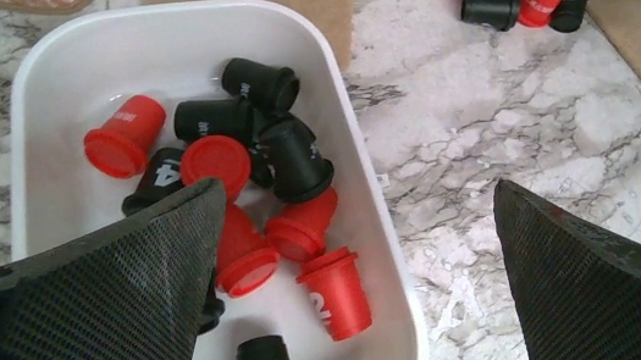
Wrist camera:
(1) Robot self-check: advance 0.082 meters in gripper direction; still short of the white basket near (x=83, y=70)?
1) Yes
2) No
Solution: 1
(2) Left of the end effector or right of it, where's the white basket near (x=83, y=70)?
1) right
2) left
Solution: 2
